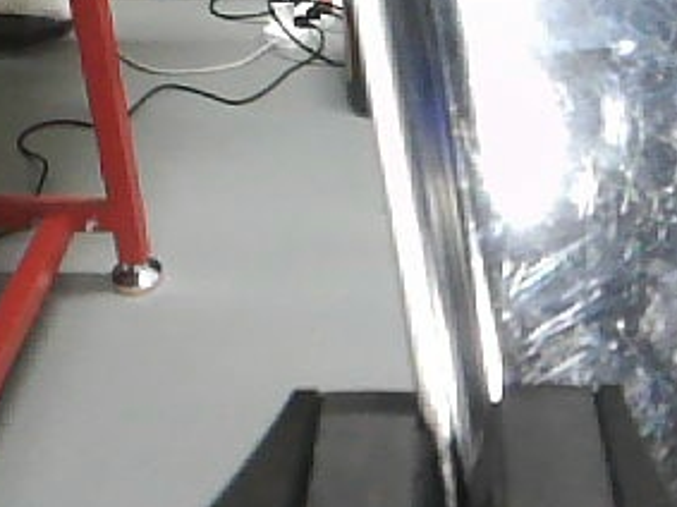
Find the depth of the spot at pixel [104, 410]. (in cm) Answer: Around 172.3cm.
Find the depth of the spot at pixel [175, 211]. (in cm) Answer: Around 209.7cm.
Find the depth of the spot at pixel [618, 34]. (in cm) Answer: Around 16.2cm.
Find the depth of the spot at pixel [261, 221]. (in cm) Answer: Around 209.3cm.
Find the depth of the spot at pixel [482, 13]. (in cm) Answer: Around 16.3cm.
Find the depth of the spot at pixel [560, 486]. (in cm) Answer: Around 9.5cm.
